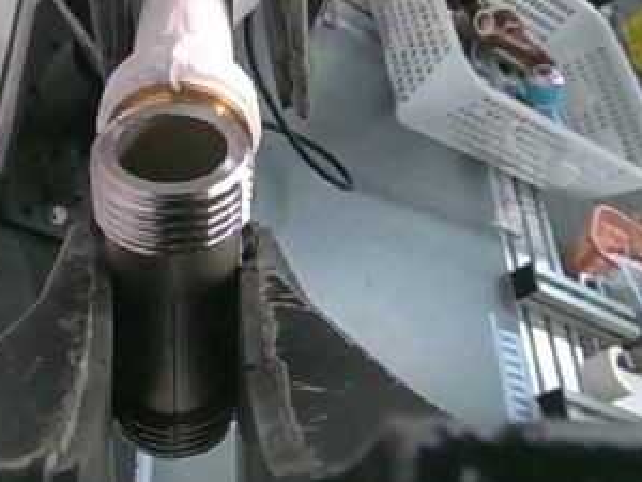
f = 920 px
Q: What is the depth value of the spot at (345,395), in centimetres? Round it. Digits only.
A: 8
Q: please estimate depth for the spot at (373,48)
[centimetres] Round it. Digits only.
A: 92
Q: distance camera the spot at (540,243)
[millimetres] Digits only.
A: 948
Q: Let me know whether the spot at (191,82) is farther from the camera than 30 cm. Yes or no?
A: no
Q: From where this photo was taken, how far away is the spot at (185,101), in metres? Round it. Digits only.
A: 0.12
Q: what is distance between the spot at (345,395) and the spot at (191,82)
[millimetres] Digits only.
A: 57
